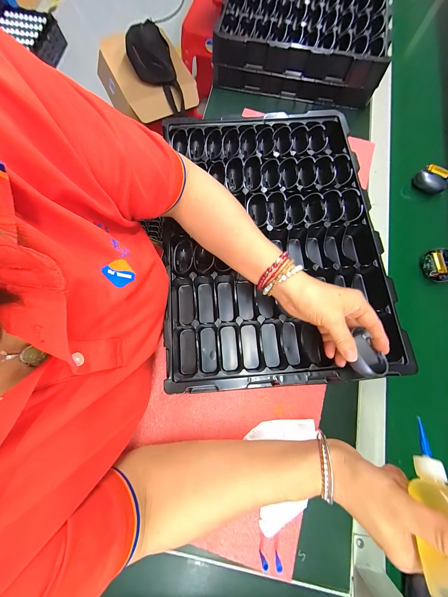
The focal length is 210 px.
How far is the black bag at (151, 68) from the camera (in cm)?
74.6
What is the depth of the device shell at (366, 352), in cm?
25.2
